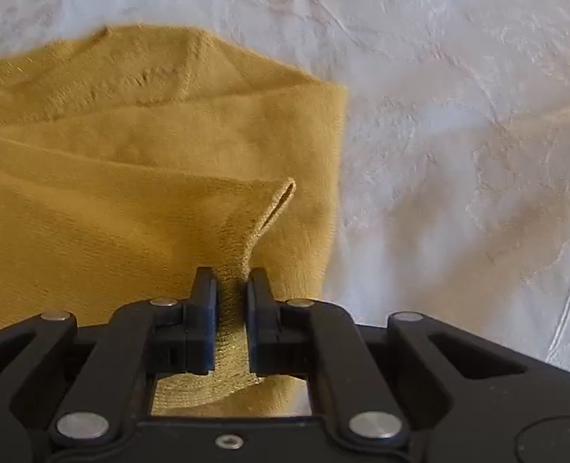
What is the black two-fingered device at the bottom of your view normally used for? Grasping and holding things.
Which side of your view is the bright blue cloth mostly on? The left, but it's mustard yellow, not blue.
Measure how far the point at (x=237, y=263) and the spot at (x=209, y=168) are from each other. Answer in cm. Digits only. 6.0
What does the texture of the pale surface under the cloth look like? It looks uneven, with faint crinkled, vein-like lines across it.
